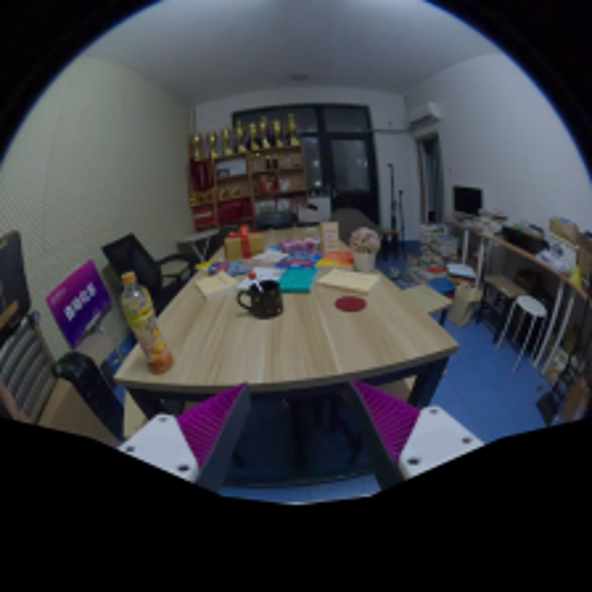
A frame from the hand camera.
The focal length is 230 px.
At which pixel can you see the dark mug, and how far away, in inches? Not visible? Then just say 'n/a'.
262,297, 24 in
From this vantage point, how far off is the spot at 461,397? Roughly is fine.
41 in
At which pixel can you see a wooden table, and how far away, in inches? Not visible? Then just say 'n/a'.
278,336, 22 in
